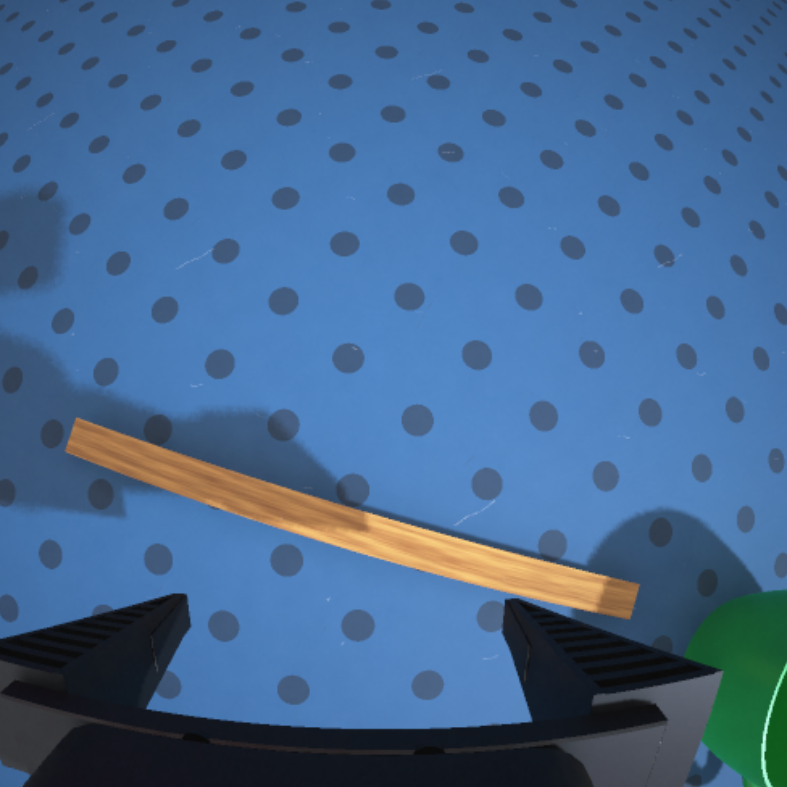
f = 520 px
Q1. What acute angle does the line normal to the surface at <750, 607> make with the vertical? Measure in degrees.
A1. 82 degrees.

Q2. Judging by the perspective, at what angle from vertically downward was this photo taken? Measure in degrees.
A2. 14 degrees.

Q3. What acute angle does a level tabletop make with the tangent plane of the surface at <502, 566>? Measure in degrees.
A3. 0 degrees.

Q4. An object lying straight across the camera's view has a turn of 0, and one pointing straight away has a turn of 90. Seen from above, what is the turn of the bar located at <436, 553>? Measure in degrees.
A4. 16 degrees.

